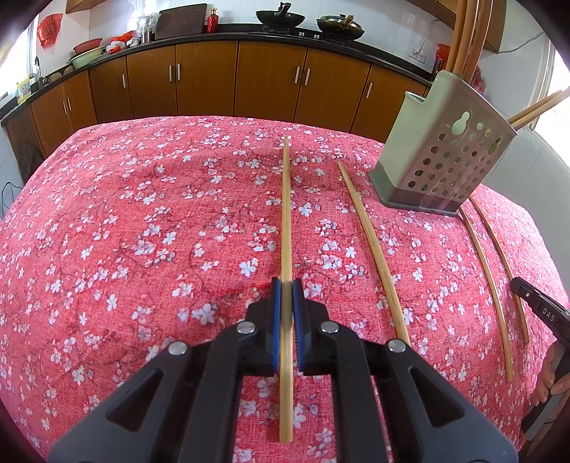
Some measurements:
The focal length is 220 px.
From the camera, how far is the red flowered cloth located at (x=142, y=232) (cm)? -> ~13.6 cm
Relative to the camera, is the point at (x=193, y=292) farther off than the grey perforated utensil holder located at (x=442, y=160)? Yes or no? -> No
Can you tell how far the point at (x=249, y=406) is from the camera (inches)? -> ~3.3 in
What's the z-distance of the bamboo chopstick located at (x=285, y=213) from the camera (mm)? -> ~164 mm
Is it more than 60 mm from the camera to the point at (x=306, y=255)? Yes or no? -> Yes
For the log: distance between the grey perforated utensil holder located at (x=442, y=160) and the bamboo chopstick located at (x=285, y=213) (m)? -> ~0.153 m
